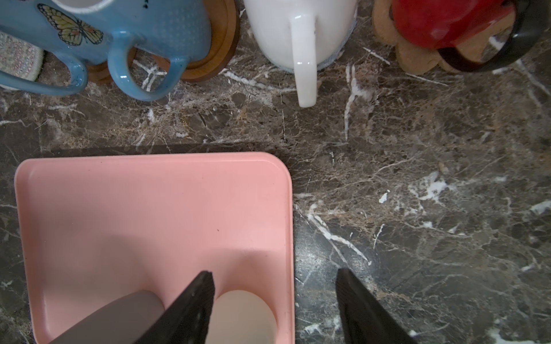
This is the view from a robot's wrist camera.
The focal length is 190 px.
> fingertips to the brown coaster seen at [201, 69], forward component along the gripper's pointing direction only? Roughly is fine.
Approximately 17 centimetres
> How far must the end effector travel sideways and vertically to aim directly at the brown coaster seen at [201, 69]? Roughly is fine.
Left 8 centimetres, up 8 centimetres
